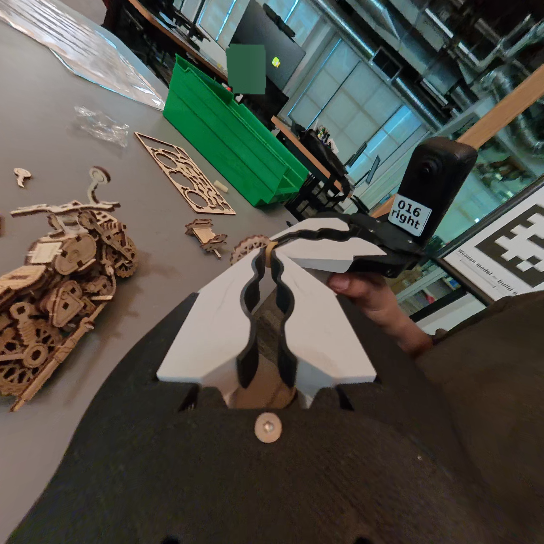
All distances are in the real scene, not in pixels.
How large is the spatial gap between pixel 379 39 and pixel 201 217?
6983 mm

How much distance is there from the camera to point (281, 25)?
4.52 metres

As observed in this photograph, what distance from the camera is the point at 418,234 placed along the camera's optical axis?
0.731 feet

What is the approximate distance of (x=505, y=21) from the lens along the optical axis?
109.77 inches

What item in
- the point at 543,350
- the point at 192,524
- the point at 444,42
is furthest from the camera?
the point at 444,42

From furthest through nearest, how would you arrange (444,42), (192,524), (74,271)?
(444,42) → (74,271) → (192,524)

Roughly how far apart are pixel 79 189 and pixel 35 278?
0.15m

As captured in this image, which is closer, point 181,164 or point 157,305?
point 157,305

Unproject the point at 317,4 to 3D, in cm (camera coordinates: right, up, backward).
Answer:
(96.5, 571.3, -487.3)

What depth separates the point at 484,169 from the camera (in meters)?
4.75

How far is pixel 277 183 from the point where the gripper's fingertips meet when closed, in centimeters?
31.0

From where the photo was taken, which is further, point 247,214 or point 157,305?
point 247,214

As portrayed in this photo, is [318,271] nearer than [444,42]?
Yes

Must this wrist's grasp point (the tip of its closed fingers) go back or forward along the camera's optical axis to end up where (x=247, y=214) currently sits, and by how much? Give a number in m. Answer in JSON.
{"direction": "forward", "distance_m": 0.270}

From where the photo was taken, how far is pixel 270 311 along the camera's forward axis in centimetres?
28.2

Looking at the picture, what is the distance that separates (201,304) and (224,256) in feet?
0.68

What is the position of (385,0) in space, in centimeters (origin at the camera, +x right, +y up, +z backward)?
(181.9, 436.3, -366.7)

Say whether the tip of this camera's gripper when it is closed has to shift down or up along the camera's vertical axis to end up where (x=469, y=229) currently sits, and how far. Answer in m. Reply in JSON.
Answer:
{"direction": "up", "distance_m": 0.104}

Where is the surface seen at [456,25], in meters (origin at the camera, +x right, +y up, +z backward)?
(2.463, 3.296, -3.050)

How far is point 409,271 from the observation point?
159.87 inches

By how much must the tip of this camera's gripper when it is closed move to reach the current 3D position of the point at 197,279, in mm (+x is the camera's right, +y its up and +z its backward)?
(-77, -22, -83)

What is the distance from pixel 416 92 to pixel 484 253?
244.66 inches

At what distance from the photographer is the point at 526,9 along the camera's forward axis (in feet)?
8.44

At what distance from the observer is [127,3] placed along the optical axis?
1.64 m

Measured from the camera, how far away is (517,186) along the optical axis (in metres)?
4.29

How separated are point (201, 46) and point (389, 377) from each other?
6.62 m

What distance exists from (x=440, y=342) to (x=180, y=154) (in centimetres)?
47.7
